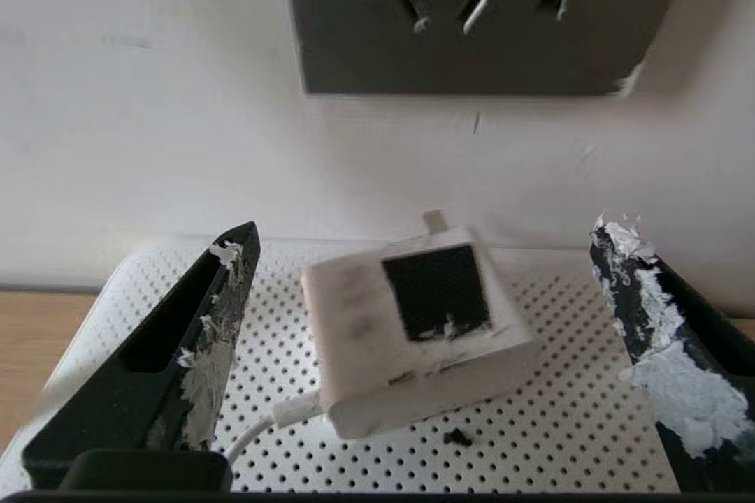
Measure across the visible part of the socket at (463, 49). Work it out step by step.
Real size ~ 9.2 cm
Endpoints: (298, 49), (649, 49)
Apparent size = 649 - 298 = 351 px
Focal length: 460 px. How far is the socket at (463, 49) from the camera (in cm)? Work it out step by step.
Depth = focal length * real size / apparent size = 460 * 9.2 / 351 = 12.1 cm
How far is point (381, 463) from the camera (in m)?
0.12
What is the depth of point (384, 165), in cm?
15.6
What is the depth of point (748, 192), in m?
0.16
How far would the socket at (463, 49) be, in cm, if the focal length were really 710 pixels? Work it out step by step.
Depth = focal length * real size / apparent size = 710 * 9.2 / 351 = 18.6 cm
